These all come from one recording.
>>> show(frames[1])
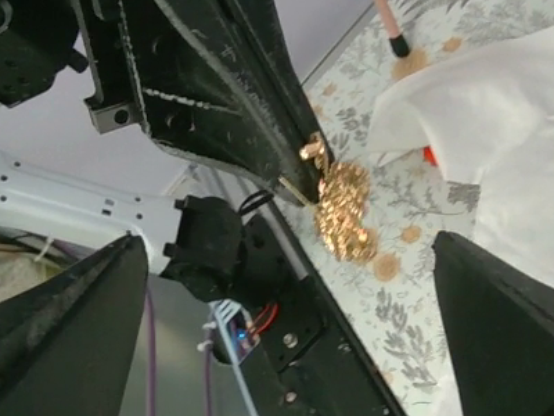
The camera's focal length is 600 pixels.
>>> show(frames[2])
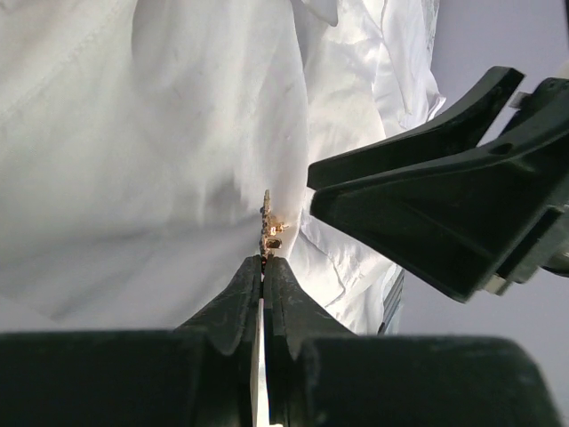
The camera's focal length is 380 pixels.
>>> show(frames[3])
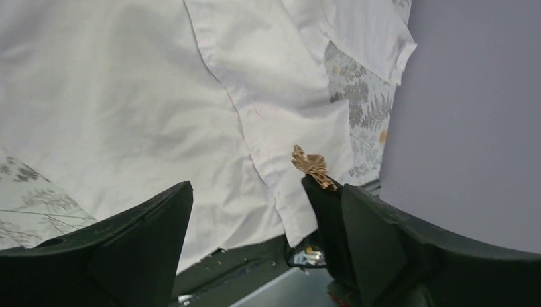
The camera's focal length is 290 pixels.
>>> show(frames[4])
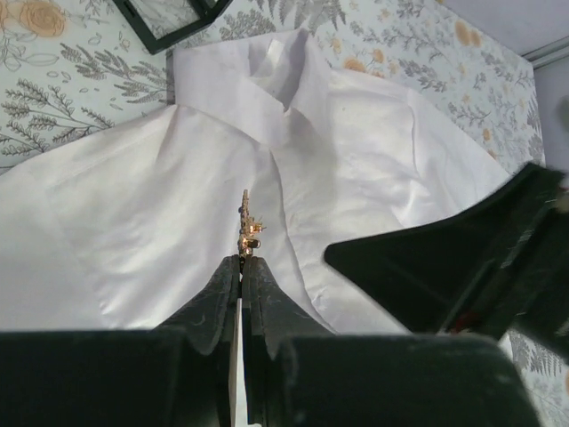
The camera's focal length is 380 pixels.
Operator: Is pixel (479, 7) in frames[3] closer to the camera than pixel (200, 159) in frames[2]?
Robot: No
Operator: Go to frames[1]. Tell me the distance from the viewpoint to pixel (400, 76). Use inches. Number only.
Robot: 27
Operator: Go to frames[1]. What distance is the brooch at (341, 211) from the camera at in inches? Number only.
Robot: 7
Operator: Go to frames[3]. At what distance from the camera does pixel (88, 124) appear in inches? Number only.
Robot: 11
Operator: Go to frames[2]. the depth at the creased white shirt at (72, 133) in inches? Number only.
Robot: 5
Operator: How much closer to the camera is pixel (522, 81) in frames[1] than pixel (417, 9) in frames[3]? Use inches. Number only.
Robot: 8
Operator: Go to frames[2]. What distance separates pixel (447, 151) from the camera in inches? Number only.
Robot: 8
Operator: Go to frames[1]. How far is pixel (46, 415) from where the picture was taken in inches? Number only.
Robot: 4
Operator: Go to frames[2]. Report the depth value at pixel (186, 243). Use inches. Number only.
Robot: 7
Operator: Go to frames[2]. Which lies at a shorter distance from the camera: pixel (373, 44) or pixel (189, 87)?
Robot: pixel (189, 87)
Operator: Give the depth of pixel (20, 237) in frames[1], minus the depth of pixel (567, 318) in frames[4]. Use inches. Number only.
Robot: 29
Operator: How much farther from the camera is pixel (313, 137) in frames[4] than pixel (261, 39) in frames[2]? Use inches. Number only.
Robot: 7
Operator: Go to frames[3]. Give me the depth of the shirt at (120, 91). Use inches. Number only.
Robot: 11
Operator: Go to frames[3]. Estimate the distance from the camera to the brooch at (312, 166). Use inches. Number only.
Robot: 8
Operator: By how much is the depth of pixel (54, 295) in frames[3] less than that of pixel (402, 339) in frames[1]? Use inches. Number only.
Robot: 19
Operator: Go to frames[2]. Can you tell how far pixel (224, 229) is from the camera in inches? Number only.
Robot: 8
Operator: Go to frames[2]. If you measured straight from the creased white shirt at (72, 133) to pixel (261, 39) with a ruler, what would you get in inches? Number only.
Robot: 4
